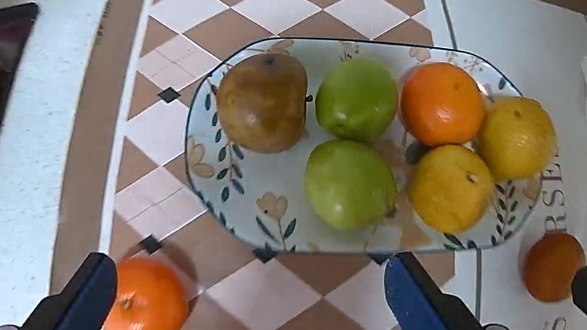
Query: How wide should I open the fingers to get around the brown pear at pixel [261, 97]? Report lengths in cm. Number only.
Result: 5.5
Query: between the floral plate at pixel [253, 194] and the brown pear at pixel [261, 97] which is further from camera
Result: floral plate
